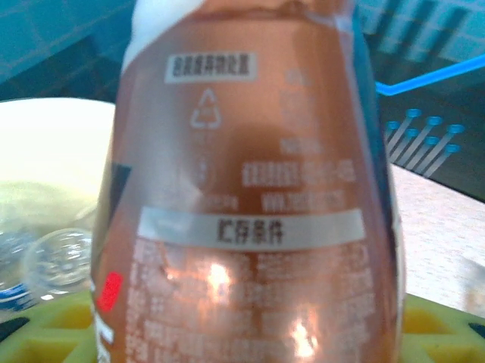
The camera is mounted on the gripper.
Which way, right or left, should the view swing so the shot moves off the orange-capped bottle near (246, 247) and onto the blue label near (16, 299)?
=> left
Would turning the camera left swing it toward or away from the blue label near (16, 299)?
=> toward
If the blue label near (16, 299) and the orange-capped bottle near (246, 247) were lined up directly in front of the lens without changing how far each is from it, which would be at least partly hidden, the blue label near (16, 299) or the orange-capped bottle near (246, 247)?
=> the blue label
